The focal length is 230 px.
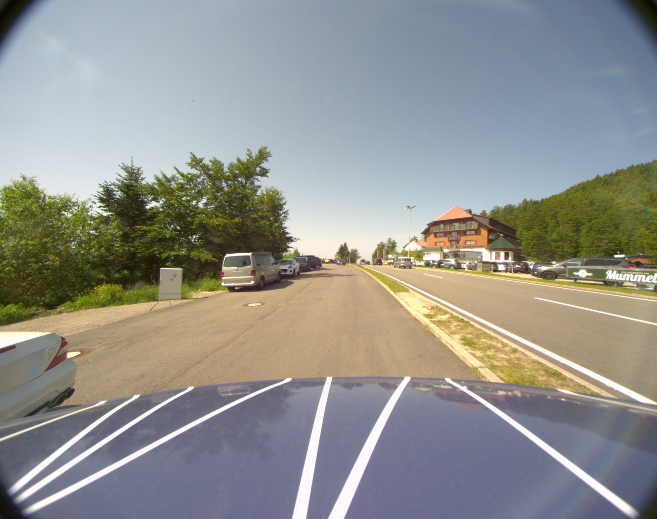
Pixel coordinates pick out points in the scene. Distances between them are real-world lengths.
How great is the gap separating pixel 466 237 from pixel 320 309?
76.4 meters

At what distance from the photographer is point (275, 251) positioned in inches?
985

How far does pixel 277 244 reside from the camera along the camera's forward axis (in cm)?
2727

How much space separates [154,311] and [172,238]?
23.7 ft

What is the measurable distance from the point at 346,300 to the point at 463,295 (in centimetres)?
491

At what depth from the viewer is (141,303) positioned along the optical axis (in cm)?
908

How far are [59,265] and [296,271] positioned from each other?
13.1 metres

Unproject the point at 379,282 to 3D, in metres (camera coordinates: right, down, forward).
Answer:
(3.02, 1.23, 13.90)

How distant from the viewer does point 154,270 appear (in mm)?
16383

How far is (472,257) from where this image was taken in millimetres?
69545

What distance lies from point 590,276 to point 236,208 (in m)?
20.4

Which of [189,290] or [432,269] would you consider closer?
[189,290]

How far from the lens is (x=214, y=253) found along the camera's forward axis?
1495 cm

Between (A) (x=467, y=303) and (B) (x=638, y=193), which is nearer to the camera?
(A) (x=467, y=303)

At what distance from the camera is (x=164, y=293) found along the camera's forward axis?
375 inches

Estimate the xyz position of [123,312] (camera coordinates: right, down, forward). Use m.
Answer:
(-7.21, 1.77, 8.07)

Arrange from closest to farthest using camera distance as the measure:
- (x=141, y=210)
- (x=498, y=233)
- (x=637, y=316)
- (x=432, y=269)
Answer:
(x=637, y=316)
(x=141, y=210)
(x=432, y=269)
(x=498, y=233)

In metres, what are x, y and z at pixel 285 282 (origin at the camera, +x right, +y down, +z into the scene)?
(-3.07, 1.42, 16.04)

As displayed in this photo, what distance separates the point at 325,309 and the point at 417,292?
15.7 ft

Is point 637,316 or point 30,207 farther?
point 30,207

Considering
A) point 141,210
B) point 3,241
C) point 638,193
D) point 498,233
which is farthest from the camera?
point 498,233

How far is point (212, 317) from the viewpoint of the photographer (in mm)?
7034

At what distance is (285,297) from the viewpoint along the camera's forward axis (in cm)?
1016
